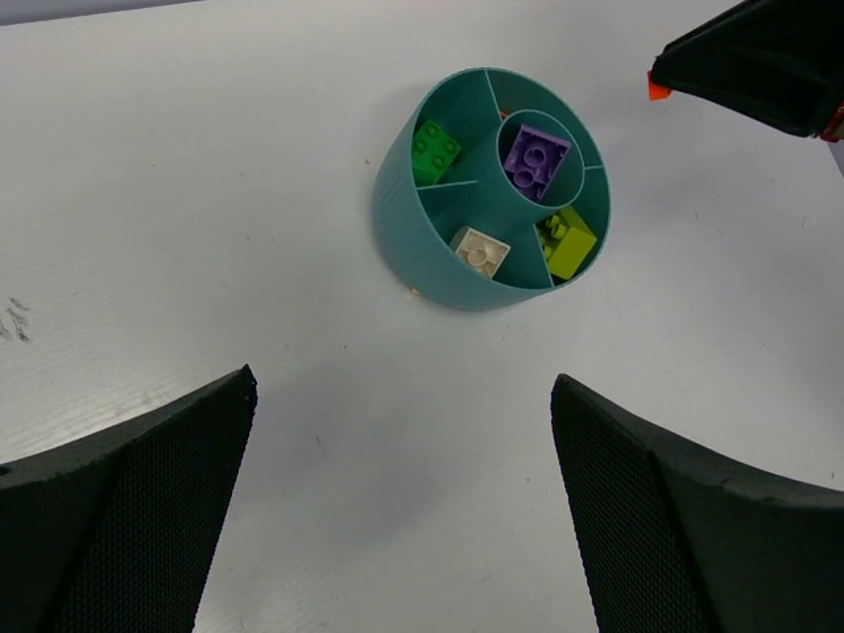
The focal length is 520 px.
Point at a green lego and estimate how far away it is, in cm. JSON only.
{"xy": [567, 240], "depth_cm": 31.1}
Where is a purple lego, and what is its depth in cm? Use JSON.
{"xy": [537, 152], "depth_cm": 31.3}
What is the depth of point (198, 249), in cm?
32.7
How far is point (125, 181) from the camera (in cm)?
31.7
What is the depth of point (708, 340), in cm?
49.7
